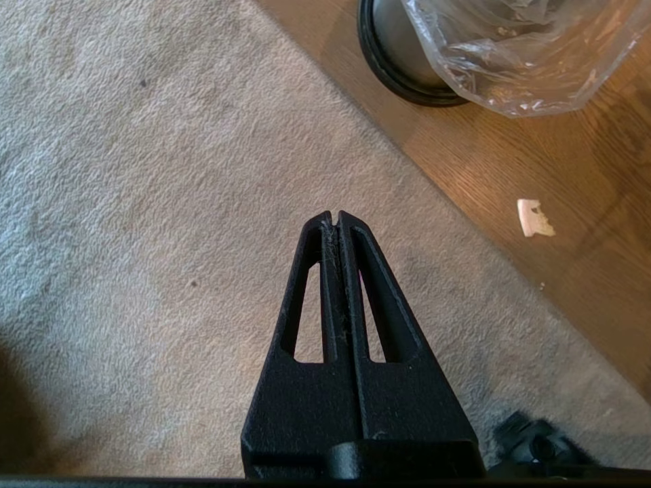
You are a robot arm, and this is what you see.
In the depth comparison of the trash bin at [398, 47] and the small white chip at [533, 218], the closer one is the trash bin.
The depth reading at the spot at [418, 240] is 62.7 cm.
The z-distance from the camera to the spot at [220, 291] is 60.7 cm.
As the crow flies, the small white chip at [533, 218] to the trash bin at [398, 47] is 30.3 cm.
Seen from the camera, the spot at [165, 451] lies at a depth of 61.0 cm.
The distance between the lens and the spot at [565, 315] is 64.9 cm.
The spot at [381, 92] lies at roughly 61.7 cm from the camera.
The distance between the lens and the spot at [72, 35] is 57.8 cm.
